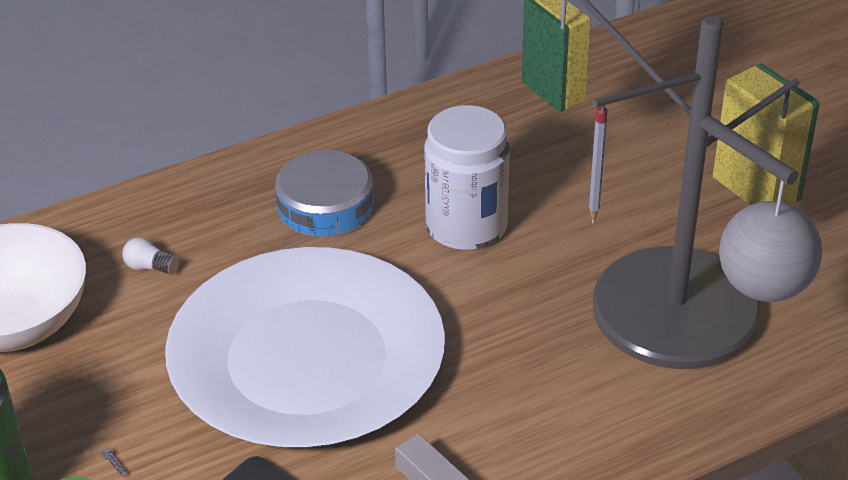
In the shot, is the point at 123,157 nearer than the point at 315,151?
No

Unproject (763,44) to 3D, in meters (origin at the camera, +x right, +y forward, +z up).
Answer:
(0.338, 1.588, 0.195)

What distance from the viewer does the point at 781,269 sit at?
1.135 meters

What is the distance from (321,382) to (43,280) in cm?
26.3

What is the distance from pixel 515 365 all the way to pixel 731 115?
0.878 ft

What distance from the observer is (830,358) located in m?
1.267

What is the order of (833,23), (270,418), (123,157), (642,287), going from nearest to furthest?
1. (270,418)
2. (642,287)
3. (833,23)
4. (123,157)

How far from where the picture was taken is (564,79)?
1.314 metres

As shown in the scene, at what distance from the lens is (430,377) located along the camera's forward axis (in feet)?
4.030

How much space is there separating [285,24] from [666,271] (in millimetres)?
1841

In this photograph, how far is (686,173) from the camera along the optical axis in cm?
120.4

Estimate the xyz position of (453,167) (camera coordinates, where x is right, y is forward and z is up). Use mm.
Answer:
(24, 1305, 59)

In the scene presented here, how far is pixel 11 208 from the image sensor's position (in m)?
2.658

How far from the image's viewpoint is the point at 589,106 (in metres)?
1.516

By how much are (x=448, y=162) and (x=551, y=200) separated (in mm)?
145

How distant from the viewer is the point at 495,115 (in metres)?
1.328

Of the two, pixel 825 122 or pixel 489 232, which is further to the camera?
pixel 825 122
